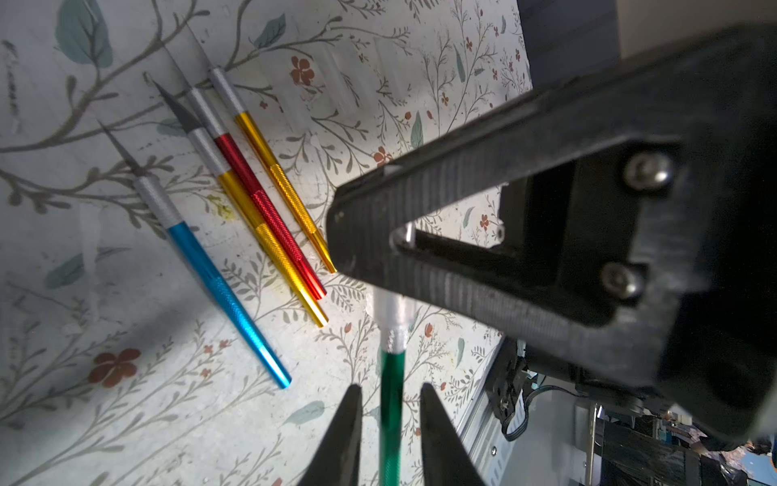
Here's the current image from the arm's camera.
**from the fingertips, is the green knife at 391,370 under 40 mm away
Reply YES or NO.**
YES

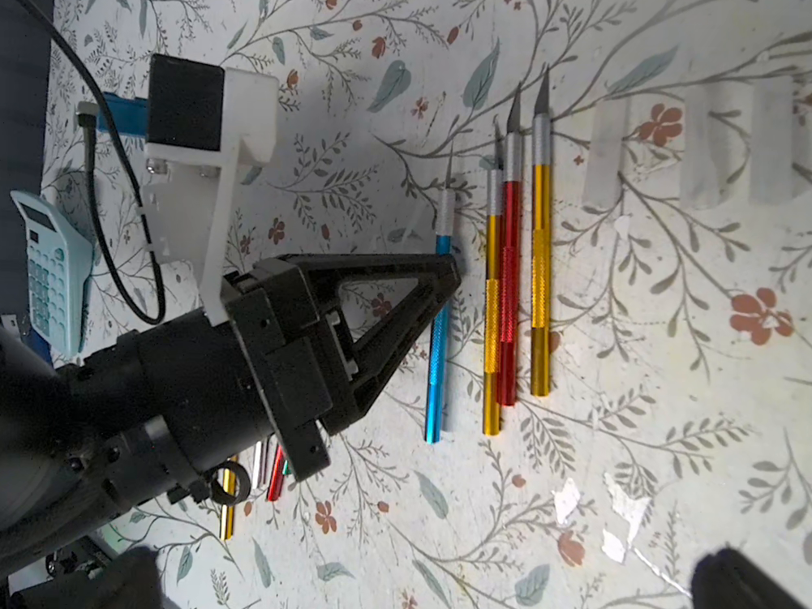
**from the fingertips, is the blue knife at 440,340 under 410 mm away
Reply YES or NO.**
YES

